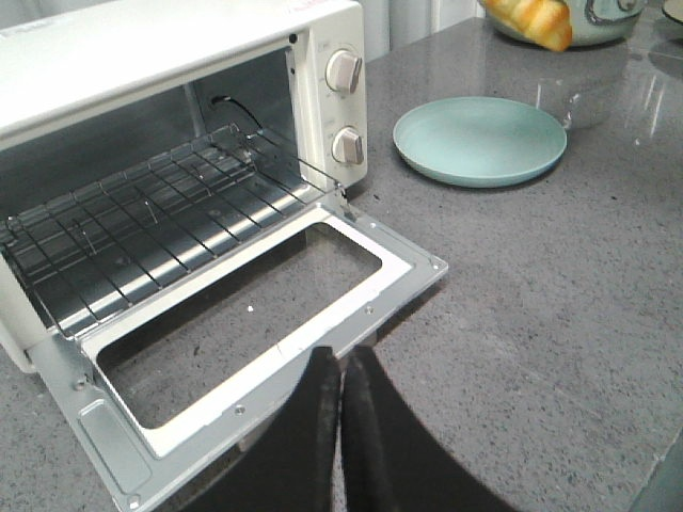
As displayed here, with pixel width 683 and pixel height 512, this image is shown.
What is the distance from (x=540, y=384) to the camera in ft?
1.25

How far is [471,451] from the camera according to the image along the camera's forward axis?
34.5cm

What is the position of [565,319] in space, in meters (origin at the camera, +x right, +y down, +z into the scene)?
(0.180, 0.068, 0.427)

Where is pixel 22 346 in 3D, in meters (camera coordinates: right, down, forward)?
(-0.224, 0.078, 0.372)

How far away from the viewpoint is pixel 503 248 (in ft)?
1.64

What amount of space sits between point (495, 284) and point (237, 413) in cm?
24.8

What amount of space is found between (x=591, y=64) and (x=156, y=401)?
0.78 m

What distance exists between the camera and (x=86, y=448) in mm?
322

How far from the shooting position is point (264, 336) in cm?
42.9

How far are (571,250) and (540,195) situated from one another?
9.0 cm

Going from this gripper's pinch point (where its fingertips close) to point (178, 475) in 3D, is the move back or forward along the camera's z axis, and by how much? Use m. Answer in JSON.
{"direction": "forward", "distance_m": 0.192}

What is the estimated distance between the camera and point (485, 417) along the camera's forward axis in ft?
1.19

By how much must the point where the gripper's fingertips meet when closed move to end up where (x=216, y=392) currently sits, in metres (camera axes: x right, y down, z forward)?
(-0.083, 0.072, 0.235)

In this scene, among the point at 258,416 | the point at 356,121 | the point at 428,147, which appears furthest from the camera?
the point at 428,147

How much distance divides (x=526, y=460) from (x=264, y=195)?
0.32 metres

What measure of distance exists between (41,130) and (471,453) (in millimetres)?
335

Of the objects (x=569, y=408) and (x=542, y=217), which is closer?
(x=569, y=408)

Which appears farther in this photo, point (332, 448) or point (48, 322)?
point (48, 322)

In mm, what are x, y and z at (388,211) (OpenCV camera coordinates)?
(49, -24, 555)

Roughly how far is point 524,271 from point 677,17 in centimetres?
68.5

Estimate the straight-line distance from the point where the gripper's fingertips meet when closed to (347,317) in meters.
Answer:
0.28

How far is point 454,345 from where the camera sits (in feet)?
1.35

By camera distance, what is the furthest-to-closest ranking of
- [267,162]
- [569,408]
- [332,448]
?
1. [267,162]
2. [569,408]
3. [332,448]

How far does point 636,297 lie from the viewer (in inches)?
17.36

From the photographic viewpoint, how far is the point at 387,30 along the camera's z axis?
0.92 meters

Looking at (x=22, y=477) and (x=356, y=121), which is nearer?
(x=22, y=477)

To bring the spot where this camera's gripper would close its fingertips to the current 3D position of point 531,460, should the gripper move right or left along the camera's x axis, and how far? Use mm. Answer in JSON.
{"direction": "right", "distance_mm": 121}
